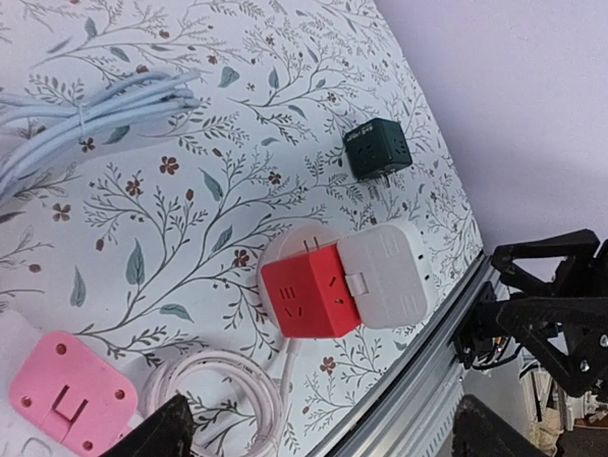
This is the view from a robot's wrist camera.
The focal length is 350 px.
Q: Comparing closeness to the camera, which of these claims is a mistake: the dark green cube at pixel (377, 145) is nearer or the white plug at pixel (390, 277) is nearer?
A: the dark green cube is nearer
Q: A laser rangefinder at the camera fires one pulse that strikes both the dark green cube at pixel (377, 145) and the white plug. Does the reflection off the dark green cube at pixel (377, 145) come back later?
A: yes
